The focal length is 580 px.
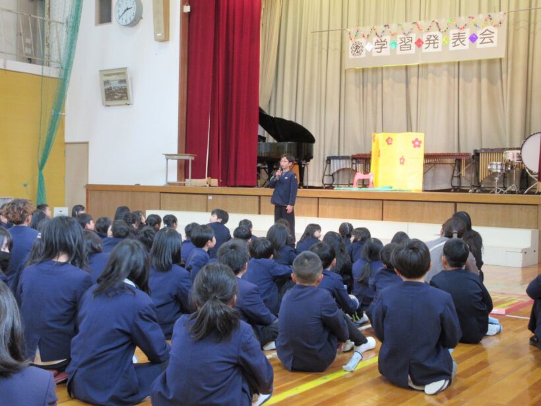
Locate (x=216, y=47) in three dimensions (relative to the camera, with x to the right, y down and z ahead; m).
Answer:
(-0.98, -2.82, 10.53)

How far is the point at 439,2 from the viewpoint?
11.5m

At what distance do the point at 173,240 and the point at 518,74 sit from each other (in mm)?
9308

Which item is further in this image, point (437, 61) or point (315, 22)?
point (315, 22)

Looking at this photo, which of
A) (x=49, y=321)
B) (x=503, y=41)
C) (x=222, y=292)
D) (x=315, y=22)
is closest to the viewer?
(x=222, y=292)

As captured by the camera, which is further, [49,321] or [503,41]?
[503,41]

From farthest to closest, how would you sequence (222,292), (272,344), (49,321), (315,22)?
(315,22)
(272,344)
(49,321)
(222,292)

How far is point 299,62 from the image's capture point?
1315cm

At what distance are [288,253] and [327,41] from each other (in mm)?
9451

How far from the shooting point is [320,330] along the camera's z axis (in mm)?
3057

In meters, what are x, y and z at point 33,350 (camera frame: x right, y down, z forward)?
(-1.12, 0.70, 2.74)

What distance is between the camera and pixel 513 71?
10695 mm

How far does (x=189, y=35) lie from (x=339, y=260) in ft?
23.8

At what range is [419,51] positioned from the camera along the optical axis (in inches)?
435

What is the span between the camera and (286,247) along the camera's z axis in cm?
426

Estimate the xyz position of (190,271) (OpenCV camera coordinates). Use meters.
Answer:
(-0.54, 0.46, 3.88)

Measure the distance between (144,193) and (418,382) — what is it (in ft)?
26.5

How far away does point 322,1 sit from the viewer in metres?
12.8

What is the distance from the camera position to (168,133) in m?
10.6

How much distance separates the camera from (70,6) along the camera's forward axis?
10070 millimetres

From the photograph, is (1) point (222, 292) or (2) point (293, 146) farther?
(2) point (293, 146)

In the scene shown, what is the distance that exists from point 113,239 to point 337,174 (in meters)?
8.68

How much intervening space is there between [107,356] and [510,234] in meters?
6.10
